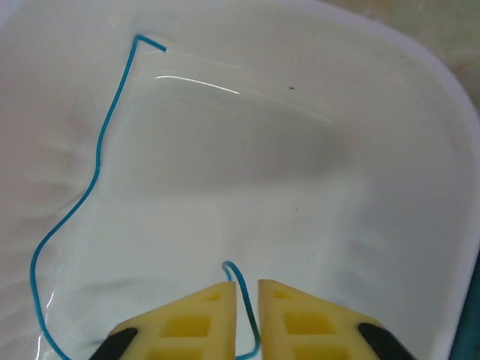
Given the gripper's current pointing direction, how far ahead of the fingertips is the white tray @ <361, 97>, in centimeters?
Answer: Roughly 4.9 centimeters.
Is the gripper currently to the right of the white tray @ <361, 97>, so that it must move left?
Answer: no
